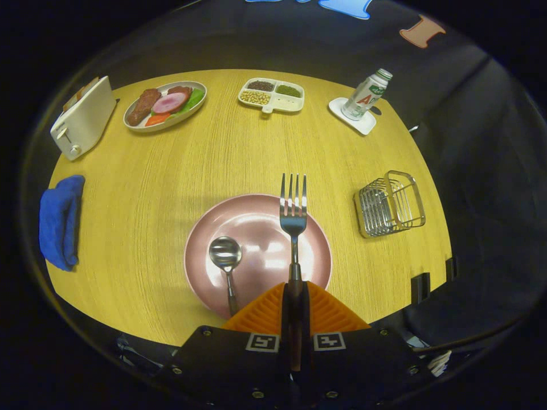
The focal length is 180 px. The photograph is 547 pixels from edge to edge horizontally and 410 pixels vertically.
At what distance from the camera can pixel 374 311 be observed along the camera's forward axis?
24.0 centimetres

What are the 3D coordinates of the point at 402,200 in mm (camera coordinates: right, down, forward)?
(292, -14, 344)

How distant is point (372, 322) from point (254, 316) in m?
0.293

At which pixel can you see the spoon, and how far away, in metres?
[225, 259], 0.223 metres

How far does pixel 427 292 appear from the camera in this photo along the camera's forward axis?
24.8 cm

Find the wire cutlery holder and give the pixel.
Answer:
(390, 203)

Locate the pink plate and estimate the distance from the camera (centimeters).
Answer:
(265, 228), 25.8 centimeters

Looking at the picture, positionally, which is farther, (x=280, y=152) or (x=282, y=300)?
(x=280, y=152)

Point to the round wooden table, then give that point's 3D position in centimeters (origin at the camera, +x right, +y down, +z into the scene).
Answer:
[156,188], at (-19.4, -3.2, 25.4)

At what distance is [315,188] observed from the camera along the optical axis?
0.314 meters

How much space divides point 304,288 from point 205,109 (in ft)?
1.367

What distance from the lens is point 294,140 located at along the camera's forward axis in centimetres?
34.6

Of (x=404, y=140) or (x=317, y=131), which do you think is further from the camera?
(x=404, y=140)

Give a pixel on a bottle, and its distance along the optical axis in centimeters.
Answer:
(366, 94), 32.3 centimeters

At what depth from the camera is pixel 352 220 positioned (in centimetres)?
30.2

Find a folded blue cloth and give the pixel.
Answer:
[61,221]

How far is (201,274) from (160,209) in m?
0.128

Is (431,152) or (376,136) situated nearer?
(376,136)

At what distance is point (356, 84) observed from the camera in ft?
1.625

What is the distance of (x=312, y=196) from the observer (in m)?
0.307

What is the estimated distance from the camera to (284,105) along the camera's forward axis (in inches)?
14.54

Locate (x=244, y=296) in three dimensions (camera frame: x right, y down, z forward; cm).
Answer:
(-4.4, 14.2, 21.8)

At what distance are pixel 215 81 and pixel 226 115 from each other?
20.3cm
